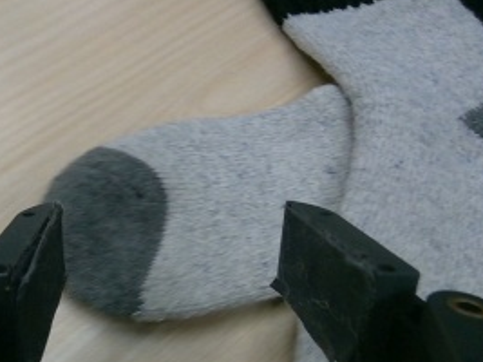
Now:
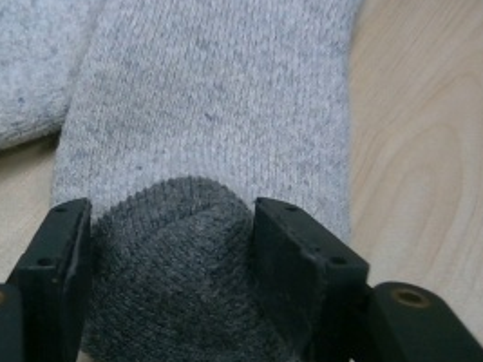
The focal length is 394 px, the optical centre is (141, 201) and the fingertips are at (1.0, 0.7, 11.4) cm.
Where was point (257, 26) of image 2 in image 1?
out of view
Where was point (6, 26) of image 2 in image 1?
[245, 188]
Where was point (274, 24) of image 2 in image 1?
out of view
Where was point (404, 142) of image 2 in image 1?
out of view
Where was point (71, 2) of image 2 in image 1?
[302, 175]
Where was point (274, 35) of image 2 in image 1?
out of view
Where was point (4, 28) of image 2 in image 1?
[244, 189]
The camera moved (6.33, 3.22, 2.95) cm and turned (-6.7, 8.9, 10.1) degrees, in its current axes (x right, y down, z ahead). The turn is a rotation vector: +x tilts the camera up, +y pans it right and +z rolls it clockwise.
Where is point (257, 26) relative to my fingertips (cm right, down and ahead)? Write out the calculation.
Same point in image 1: out of view, so can't triangulate
Depth ≈ 12.5 cm
Right of the camera = (x − centre x) × depth / focal length = (257 − 141) × 12.5 / 394 = 3.7 cm
Down from the camera = (y − centre y) × depth / focal length = (26 − 201) × 12.5 / 394 = -5.6 cm
From the fingertips = (right, down, depth) − fingertips = (3.7, -5.6, 12.5) − (1.0, 0.7, 11.4) = (2.7, -6.3, 1.1) cm
Between the fingers? no
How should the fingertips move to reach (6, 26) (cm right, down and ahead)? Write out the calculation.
Same point in image 1: (245, 188)
Lens distortion: small
Corrected for the turn = (245, 188) rotated by (6.7, -8.9, -10.1) degrees = (175, 130)
Shift in x = 175 − 6 = 169 px
Pixels from centre = 175 − 141 = 34 px
Depth = (focal length × move right − pixels from centre × move ahead) / shift = (394 × 6.33 − 34 × 2.95) / 169 = (2494.02 − 100.3) / 169 = 2393.72 / 169 = 14.2 cm
Right of the camera = (x − centre x) × depth / focal length = (6 − 141) × 14.2 / 394 = -4.9 cm
Down from the camera = (y − centre y) × depth / focal length = (26 − 201) × 14.2 / 394 = -6.3 cm
From the fingertips = (right, down, depth) − fingertips = (-4.9, -6.3, 14.2) − (1.0, 0.7, 11.4) = (-5.9, -7.0, 2.8) cm
Between the fingers? no
